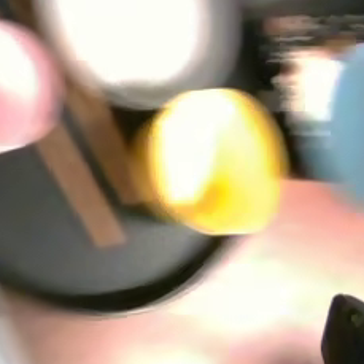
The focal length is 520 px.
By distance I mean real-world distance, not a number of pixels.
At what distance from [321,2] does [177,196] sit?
1.063 ft

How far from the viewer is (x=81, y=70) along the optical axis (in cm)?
40.8

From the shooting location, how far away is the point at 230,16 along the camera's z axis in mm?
516

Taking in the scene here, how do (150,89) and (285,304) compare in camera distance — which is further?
(285,304)

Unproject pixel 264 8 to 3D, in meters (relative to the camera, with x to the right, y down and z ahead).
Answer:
(0.081, -0.175, 0.535)

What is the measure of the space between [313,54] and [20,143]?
1.346ft

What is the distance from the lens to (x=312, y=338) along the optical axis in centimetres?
55.8

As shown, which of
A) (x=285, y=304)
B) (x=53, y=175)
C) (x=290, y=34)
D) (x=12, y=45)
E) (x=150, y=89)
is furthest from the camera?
(x=290, y=34)

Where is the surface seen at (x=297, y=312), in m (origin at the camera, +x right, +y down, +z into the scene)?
(0.109, 0.127, 0.549)

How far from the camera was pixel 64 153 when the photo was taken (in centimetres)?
39.4

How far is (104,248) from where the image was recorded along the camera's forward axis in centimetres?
40.8

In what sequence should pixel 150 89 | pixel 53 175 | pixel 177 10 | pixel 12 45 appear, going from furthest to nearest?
pixel 177 10 → pixel 150 89 → pixel 53 175 → pixel 12 45

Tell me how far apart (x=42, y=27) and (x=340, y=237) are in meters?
0.39

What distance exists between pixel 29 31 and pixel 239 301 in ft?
1.00

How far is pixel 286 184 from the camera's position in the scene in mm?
559

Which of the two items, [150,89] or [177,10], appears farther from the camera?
[177,10]

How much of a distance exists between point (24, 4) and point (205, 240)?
0.25 meters

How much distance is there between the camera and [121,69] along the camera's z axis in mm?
432

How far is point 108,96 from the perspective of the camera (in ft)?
1.39

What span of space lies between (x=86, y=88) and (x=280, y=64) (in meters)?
0.24

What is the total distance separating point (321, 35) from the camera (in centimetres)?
61.9

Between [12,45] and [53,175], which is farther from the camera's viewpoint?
[53,175]

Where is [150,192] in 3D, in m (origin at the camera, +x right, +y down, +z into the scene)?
(-0.028, 0.009, 0.436)
